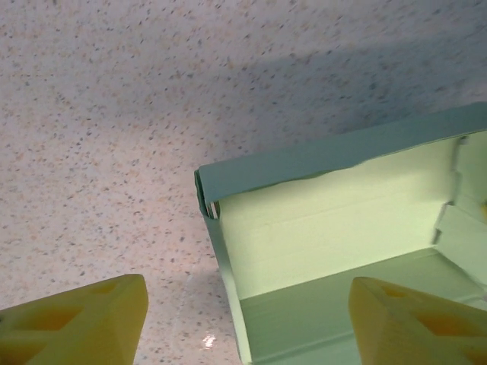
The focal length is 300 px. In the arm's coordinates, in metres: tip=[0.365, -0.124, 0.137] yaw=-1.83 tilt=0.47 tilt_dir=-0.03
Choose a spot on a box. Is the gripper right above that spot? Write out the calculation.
Box: at (379, 201)
Spot straight below the gripper: (267, 225)
Gap right in the picture: about 0.068 m
Gap up in the picture: about 0.022 m
Picture right, in the arm's axes = (cos(yaw), sin(yaw)) = (cos(-1.83), sin(-1.83)) = (-0.256, -0.967)
Picture up, in the arm's axes = (-sin(yaw), cos(yaw)) = (0.967, -0.256)
Move = gap right * picture right + gap up * picture up = 0.068 * (-0.256, -0.967) + 0.022 * (0.967, -0.256) = (0.004, -0.071) m
Target = tip + move = (0.365, -0.124) + (0.004, -0.071) = (0.369, -0.195) m
Length of the move = sqrt(0.004^2 + (-0.071)^2) = 0.071 m
Lined up (within 0.02 m)? 0.071 >= 0.02, so no
